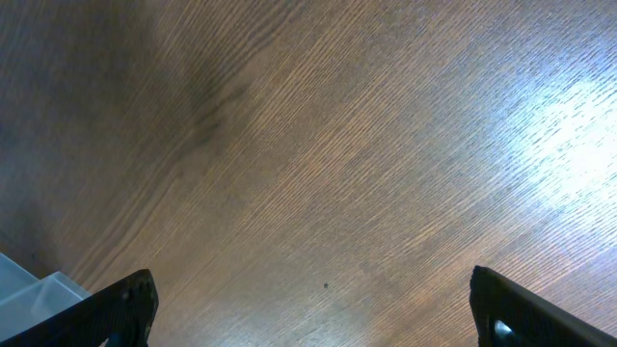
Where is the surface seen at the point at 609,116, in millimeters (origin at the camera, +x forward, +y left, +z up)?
(207, -203, 37)

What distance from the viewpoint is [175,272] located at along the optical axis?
318 mm

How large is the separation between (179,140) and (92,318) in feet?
0.705

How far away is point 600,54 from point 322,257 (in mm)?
244

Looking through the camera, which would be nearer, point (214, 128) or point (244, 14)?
point (244, 14)

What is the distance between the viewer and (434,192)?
24.4 centimetres

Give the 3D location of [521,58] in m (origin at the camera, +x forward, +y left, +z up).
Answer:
(0.205, -0.143, 0.076)

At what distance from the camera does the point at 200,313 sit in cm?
33.1

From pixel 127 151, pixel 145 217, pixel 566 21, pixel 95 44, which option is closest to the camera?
pixel 566 21

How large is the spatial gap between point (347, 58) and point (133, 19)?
0.170 m

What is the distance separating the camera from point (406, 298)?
280 mm

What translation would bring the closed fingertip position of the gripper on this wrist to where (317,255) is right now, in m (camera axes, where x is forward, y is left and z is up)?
(0.187, -0.011, -0.040)

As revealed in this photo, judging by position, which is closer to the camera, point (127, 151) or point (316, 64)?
point (316, 64)

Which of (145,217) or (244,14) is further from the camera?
(145,217)

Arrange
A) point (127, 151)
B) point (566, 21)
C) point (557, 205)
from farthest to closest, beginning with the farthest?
point (127, 151) → point (557, 205) → point (566, 21)

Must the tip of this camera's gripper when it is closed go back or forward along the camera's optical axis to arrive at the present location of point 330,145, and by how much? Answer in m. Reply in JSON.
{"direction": "forward", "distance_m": 0.152}

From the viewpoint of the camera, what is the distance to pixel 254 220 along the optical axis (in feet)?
0.924

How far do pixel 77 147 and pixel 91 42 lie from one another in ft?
0.323

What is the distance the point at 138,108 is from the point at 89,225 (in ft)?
0.475

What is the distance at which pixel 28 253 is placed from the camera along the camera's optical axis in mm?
349

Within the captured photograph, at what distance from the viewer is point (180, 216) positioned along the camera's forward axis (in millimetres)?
295

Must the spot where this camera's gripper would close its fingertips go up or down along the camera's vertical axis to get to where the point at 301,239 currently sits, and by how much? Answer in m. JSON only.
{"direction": "down", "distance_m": 0.025}

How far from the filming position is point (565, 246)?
0.240 meters

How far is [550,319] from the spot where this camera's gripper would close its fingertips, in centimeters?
6.0

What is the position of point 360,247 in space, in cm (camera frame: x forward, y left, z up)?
(27.1, -4.7, -6.5)

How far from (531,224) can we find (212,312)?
1.004 feet

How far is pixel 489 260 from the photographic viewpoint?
0.255m
